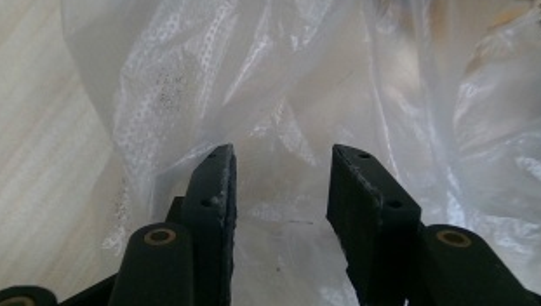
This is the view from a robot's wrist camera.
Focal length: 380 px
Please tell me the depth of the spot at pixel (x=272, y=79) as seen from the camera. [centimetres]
I'd estimate 11.9 cm.
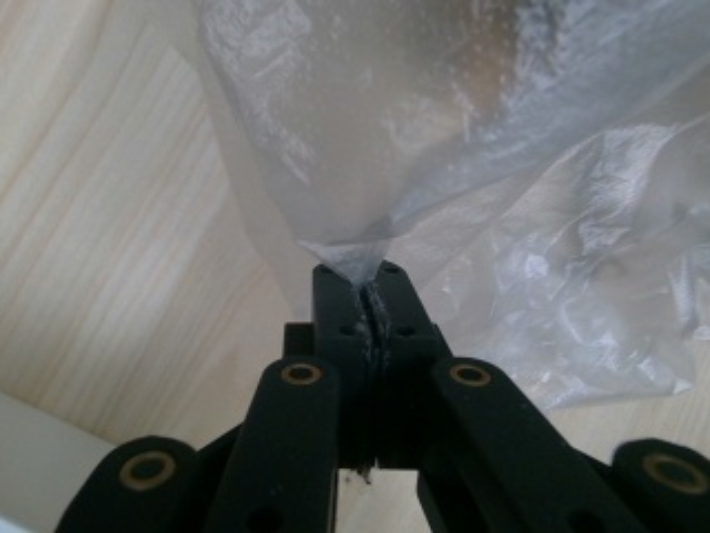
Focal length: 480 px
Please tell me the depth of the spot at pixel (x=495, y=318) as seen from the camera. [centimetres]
I'd estimate 19.2 cm.
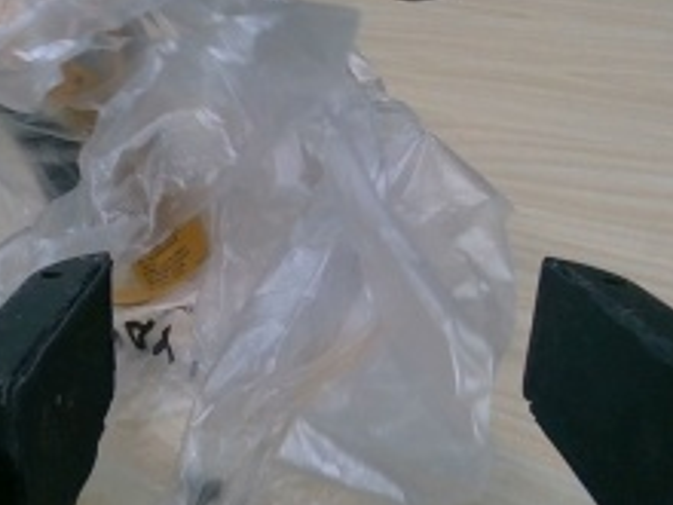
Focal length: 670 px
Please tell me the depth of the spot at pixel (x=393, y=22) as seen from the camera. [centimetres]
I'd estimate 42.3 cm.
